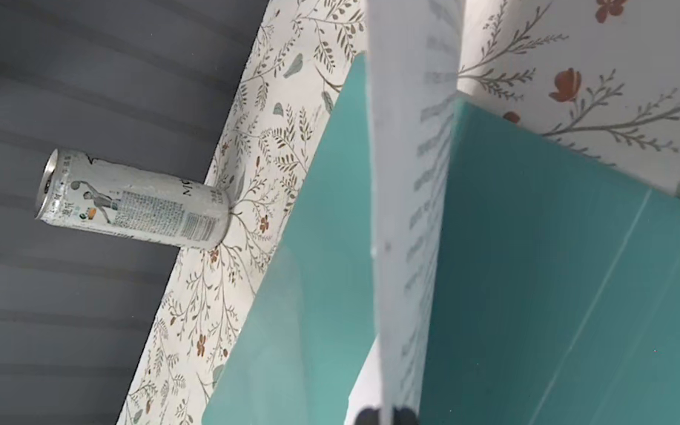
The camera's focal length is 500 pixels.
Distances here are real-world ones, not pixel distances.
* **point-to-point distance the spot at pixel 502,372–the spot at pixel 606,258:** 67 millimetres
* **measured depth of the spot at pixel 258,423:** 374 millimetres
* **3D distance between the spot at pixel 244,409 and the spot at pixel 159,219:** 163 millimetres
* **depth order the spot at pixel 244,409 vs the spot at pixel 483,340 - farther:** the spot at pixel 244,409
